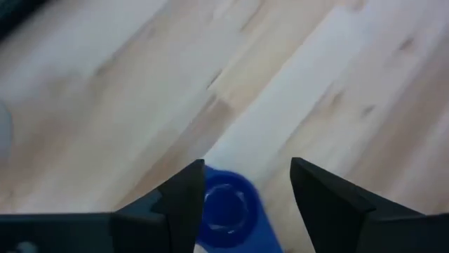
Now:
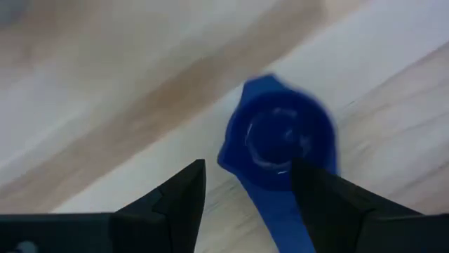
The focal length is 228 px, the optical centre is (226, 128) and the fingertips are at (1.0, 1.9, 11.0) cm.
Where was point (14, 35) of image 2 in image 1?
out of view
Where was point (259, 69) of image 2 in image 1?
[201, 156]
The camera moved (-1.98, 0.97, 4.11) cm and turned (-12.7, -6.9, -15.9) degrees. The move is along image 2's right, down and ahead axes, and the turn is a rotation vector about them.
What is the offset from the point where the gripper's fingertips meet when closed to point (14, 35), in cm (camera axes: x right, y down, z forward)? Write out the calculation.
In image 1: out of view, so can't triangulate
Depth by eye ≈ 16.4 cm
Right of the camera ≈ -15.4 cm
Down from the camera ≈ -6.8 cm
Offset = (right, down, depth) − fingertips = (-15.4, -6.8, 16.4) − (1.0, 1.9, 11.0) = (-16.4, -8.7, 5.4) cm
Between the fingers? no
